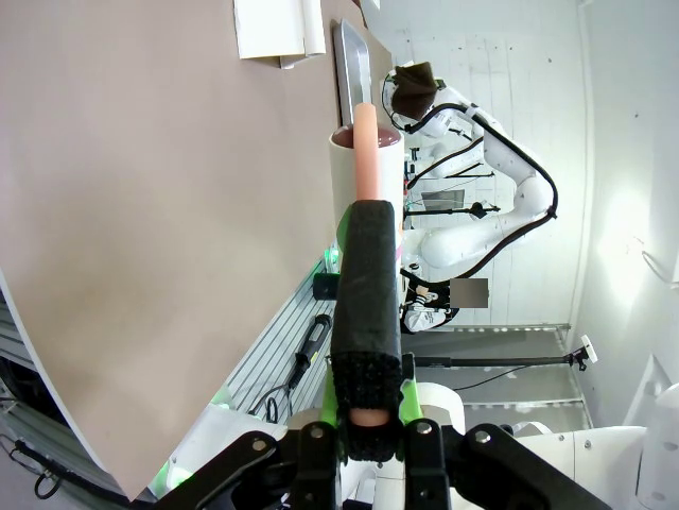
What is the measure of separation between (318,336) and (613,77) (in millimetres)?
3252

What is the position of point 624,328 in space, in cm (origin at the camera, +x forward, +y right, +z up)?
(253.5, 234.9, -56.2)

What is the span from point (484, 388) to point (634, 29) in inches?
135.41

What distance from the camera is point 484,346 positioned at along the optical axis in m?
4.01

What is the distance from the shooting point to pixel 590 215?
3.31 m

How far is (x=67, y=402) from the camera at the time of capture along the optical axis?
197 mm

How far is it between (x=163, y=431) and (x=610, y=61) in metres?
3.71

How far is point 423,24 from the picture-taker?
3.19m

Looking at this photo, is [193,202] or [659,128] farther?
[659,128]

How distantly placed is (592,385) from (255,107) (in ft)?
12.79

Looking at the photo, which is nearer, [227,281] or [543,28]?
[227,281]

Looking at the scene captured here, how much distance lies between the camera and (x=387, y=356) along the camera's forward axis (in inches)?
3.85

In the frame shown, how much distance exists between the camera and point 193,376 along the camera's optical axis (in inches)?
13.29

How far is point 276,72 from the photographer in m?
0.51

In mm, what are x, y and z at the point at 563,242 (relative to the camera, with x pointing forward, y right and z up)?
(3589, 2361, 188)

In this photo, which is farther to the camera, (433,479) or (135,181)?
(135,181)

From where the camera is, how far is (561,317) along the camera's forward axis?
12.863ft
